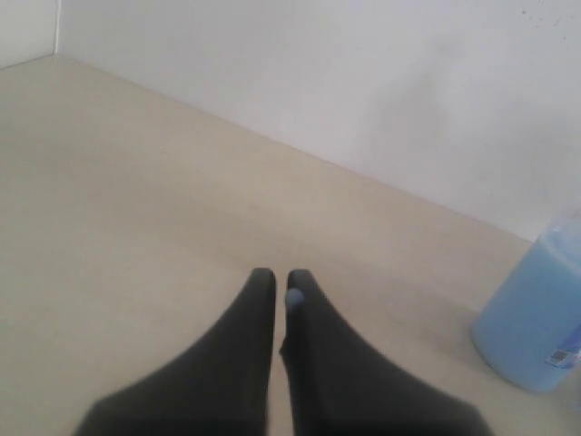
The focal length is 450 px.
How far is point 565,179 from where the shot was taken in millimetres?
647

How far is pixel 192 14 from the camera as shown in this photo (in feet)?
2.16

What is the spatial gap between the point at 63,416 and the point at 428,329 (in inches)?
12.84

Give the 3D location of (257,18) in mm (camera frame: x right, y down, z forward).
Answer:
(-45, -255, 640)

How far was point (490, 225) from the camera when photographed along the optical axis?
0.70 metres

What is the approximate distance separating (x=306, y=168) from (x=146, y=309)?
0.37 m

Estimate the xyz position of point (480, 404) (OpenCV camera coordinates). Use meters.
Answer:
(0.164, 0.176, 0.385)

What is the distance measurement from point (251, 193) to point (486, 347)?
30.7cm

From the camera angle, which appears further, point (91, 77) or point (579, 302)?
point (91, 77)

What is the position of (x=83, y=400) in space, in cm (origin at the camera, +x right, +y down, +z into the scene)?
(-12.9, 12.7, 28.4)

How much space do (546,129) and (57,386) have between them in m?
0.64

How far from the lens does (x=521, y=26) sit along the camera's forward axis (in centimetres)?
57.3

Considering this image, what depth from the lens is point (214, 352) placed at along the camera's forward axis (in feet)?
0.24

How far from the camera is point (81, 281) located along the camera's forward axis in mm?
362

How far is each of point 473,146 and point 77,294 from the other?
21.67 inches

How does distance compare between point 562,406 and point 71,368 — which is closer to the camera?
point 71,368

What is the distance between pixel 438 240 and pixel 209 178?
1.039 feet

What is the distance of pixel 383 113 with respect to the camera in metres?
0.66

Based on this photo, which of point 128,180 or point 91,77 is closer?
point 128,180

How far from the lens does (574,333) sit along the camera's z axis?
378mm

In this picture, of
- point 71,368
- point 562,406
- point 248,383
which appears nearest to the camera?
point 248,383

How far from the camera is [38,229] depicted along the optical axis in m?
0.40

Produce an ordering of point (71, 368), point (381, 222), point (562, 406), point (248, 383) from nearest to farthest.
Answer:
point (248, 383) < point (71, 368) < point (562, 406) < point (381, 222)
